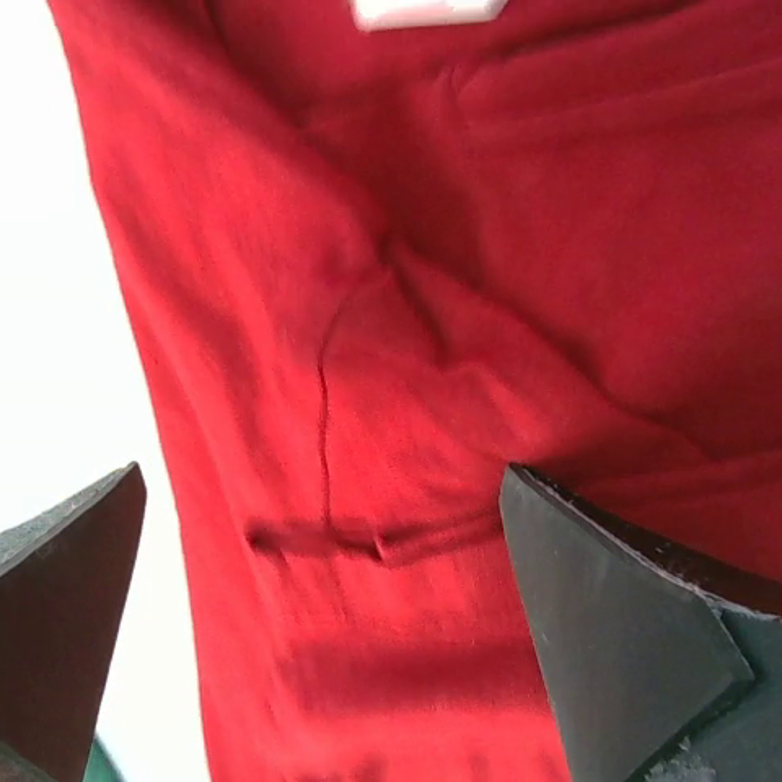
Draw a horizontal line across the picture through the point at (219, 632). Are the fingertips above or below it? above
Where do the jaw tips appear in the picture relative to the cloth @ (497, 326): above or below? below
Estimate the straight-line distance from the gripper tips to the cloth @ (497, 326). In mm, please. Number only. 53
